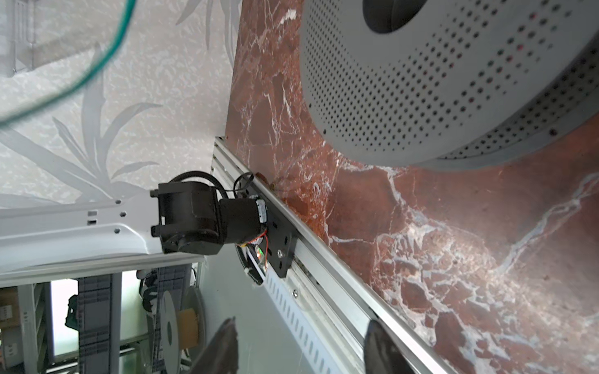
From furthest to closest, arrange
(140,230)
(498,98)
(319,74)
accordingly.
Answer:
(140,230), (319,74), (498,98)

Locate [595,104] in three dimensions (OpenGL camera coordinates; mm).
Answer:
(143, 38, -133)

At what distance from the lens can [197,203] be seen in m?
0.346

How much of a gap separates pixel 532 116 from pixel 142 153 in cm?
67.0

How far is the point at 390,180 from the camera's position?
237 millimetres

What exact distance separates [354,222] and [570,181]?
160 mm

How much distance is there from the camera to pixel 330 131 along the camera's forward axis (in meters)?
0.200

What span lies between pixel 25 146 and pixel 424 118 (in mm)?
691

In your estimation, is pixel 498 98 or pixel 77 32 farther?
pixel 77 32

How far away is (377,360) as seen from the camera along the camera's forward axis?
7.8 cm

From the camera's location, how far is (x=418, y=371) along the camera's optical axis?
216mm

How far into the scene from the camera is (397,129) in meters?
0.151

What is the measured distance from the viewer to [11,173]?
51.7 centimetres

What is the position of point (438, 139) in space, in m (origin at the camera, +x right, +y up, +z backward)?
(0.066, 0.021, -0.132)

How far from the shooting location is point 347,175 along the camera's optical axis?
0.281 m

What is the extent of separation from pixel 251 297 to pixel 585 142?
0.447 m

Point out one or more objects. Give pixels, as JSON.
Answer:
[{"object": "teal cable", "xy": [129, 14]}]

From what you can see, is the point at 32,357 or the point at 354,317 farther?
the point at 32,357
